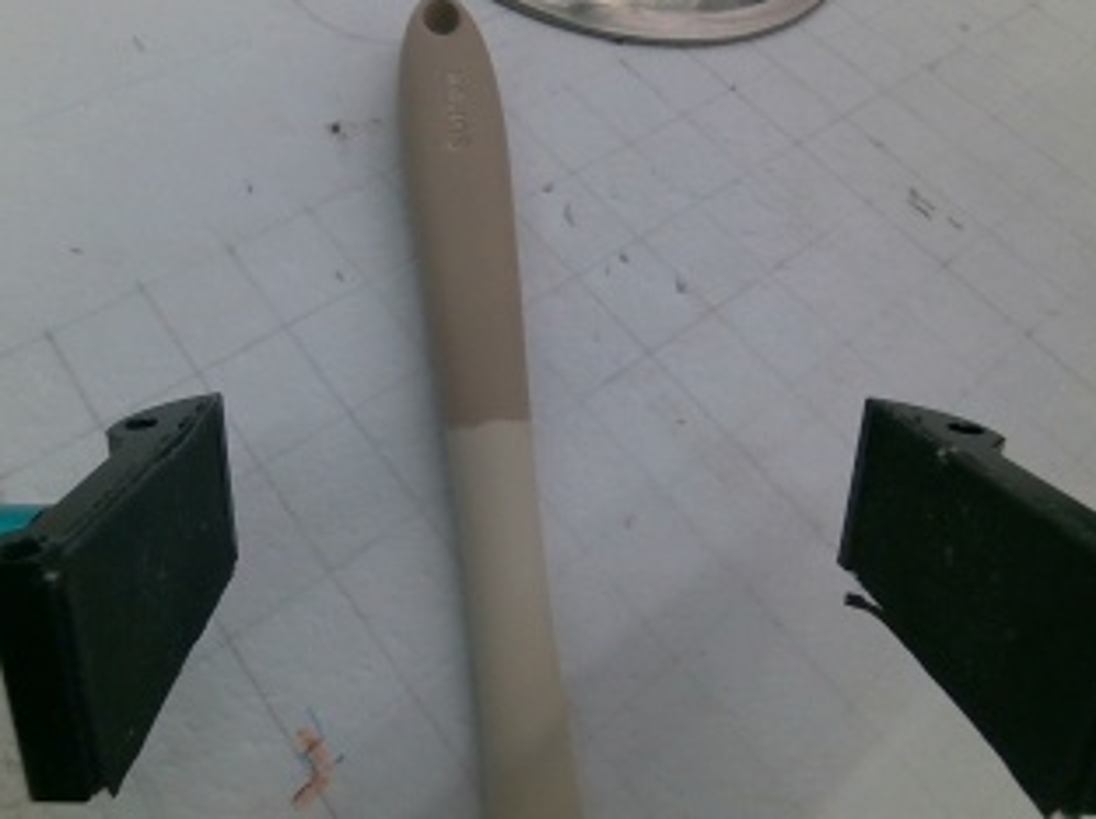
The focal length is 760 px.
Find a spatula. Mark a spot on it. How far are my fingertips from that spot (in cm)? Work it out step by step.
Where the fingertips would meet: pixel (527, 448), depth ≈ 11.4 cm
Spatula: pixel (488, 383), depth ≈ 14.5 cm
Forward = object depth - fingertip depth = 14.5 - 11.4 = 3.1 cm
Right of the fingertips ≈ -0.5 cm
Down from the fingertips ≈ -1.0 cm
Total distance = √(forward² + right² + down²) = √(3.1² + (-0.5)² + (-1.0)²) = 3.3 cm
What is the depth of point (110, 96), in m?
0.180
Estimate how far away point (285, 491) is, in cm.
13.7
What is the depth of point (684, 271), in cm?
17.2
